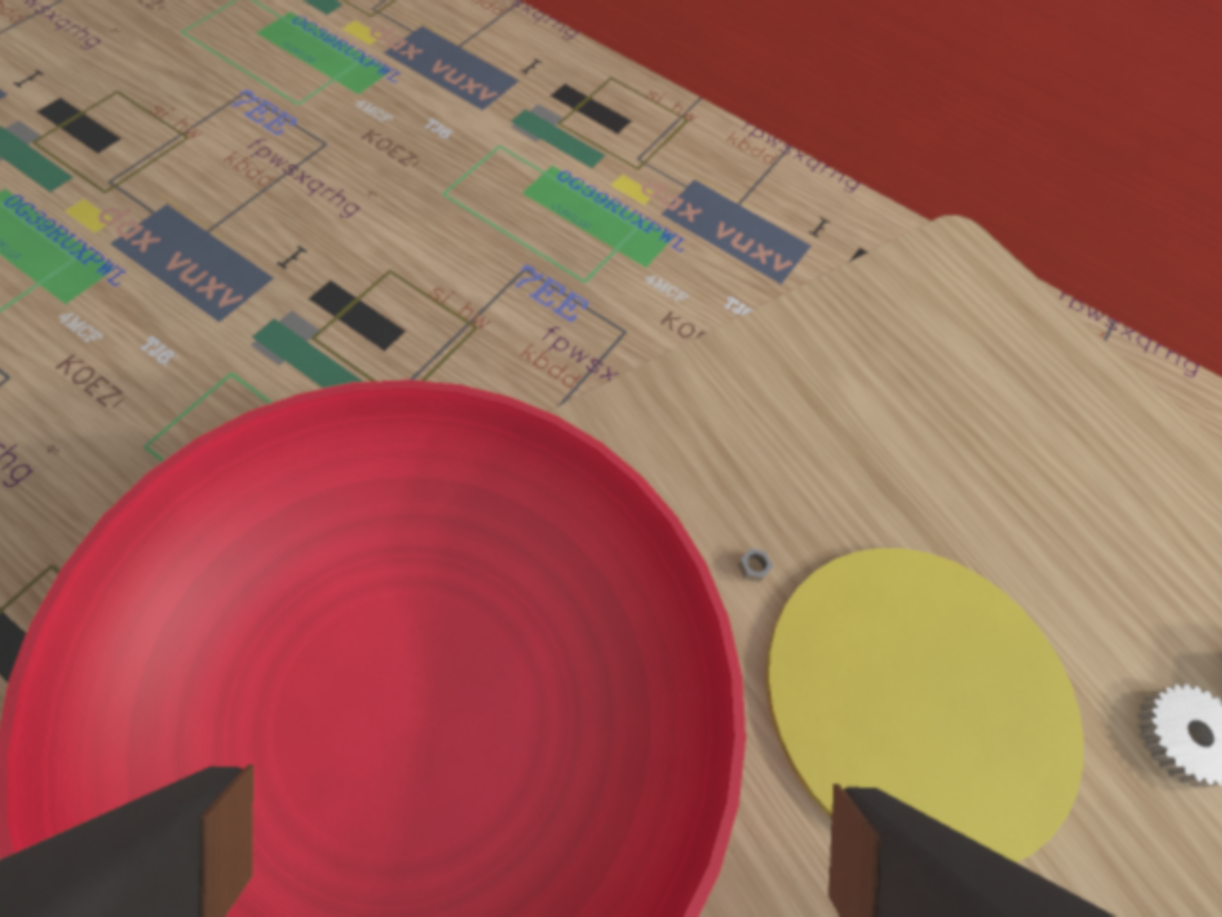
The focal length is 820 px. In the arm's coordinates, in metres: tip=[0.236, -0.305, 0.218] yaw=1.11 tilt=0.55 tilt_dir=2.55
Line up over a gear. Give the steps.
Gear: at (1209, 730)
Going straight down, the gripper lands at: (509, 863)
Error right in the image ≈ 0.223 m
Error up in the image ≈ 0.045 m
Image right, in the arm's axes = (cos(yaw), sin(yaw)) = (cos(1.11), sin(1.11)) = (0.445, 0.896)
Image up, in the arm's axes = (-sin(yaw), cos(yaw)) = (-0.896, 0.445)
Move = error right * image right + error up * image up = 0.223 * (0.445, 0.896) + 0.045 * (-0.896, 0.445) = (0.059, 0.220) m
Target = tip + move = (0.236, -0.305) + (0.059, 0.220) = (0.295, -0.085) m
Distance to move = sqrt(0.059^2 + 0.220^2) = 0.228 m
Already lined up (within 0.02 m)? 0.228 >= 0.02, so no
